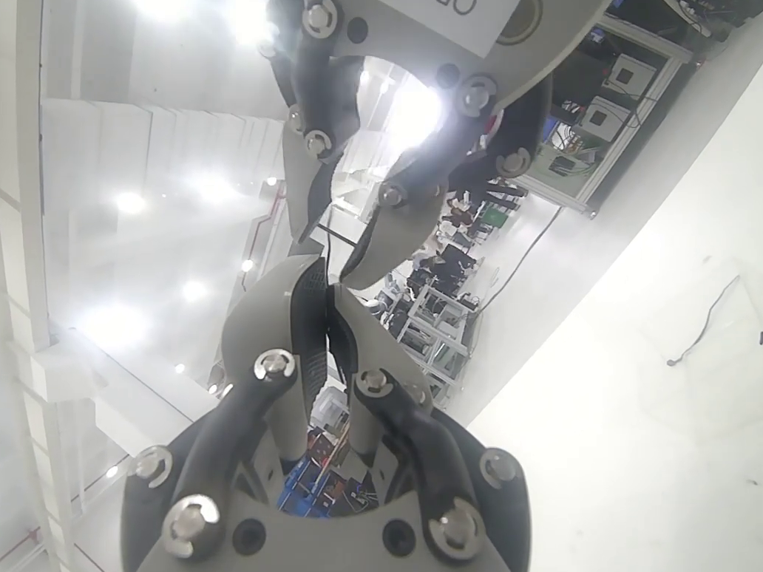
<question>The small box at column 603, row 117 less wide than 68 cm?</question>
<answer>Yes.</answer>
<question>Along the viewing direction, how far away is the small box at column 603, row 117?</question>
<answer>244 cm.</answer>
